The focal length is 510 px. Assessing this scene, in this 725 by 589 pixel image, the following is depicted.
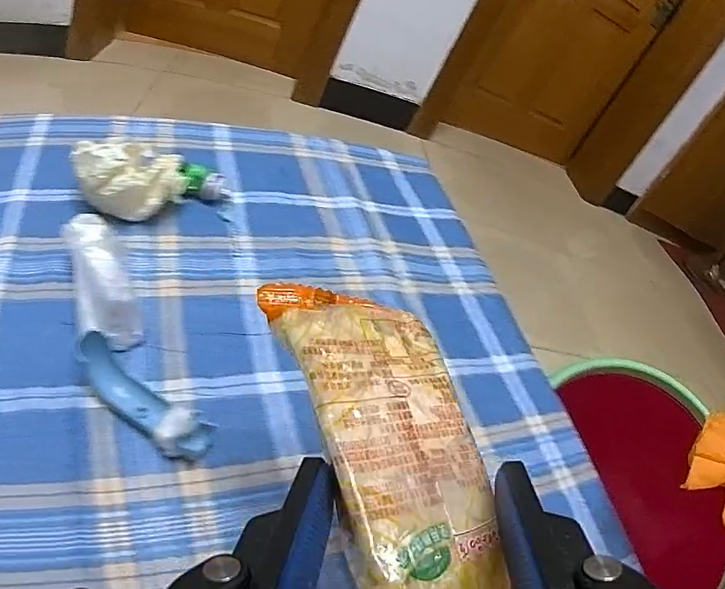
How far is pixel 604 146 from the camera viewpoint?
205.0 centimetres

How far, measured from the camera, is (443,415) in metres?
0.125

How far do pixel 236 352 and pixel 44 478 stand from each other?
0.116 meters

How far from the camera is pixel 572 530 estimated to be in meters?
0.082

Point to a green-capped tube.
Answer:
[196,181]

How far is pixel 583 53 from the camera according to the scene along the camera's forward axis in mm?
1842

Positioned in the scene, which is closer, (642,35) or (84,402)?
(84,402)

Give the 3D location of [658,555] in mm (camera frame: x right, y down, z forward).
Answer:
(283, 250, 381)

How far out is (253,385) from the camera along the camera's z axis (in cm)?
24.3

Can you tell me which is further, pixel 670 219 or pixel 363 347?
pixel 670 219

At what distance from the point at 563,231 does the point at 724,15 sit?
3.878ft

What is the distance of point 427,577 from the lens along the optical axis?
95 millimetres

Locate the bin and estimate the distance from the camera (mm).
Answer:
[649, 449], 425 mm

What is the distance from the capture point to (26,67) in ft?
4.496

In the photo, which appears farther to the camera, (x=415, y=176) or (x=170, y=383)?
(x=415, y=176)

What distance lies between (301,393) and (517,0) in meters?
1.946

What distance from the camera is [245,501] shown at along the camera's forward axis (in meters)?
0.200

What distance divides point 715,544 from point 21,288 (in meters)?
0.546

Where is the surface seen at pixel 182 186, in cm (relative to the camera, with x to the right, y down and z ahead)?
(-11.2, -6.8, 29.7)
